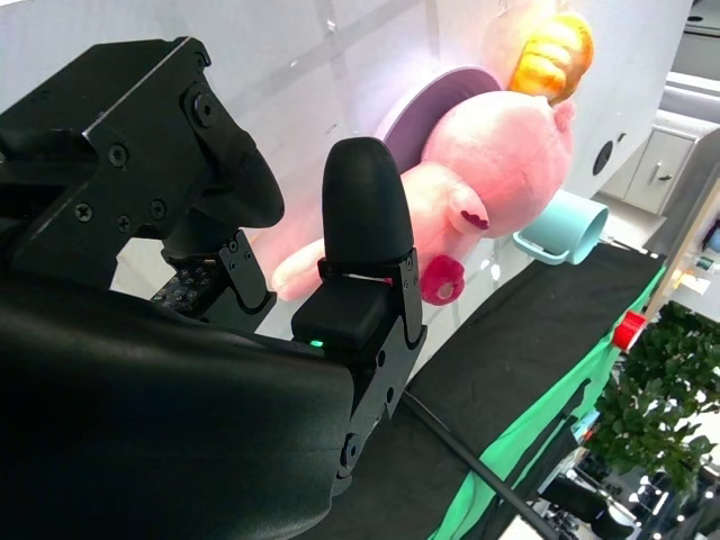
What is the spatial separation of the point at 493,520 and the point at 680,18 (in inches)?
39.29

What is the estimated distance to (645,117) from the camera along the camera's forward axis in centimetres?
76.4

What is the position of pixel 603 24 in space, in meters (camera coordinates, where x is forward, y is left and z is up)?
(0.497, -0.273, 0.283)

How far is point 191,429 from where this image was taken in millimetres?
62

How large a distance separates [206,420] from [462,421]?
858mm

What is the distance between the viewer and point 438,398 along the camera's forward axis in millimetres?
888

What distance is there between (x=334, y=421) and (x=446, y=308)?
503 mm

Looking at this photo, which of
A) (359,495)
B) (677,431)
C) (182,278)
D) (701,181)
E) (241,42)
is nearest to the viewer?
(182,278)

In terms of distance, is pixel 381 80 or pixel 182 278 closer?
pixel 182 278

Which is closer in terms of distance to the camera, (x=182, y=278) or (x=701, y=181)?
(x=182, y=278)

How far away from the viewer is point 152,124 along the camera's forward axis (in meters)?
0.077

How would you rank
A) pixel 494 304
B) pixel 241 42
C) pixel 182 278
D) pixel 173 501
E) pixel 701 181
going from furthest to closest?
1. pixel 701 181
2. pixel 494 304
3. pixel 241 42
4. pixel 182 278
5. pixel 173 501

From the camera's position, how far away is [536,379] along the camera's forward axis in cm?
90.1

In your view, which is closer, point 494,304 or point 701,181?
point 494,304

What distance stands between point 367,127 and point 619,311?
35.89 inches

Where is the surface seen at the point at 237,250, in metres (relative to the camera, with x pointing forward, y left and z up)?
(0.135, 0.038, 0.007)

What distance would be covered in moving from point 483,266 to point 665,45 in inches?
18.04

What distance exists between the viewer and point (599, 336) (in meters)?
0.968

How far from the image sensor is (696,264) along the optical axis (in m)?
2.138

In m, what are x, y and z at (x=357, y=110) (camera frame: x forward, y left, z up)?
(0.309, 0.004, 0.114)

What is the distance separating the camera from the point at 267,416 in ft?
0.235

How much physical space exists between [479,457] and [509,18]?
0.709 m

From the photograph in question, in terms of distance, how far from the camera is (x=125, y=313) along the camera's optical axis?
0.060 metres
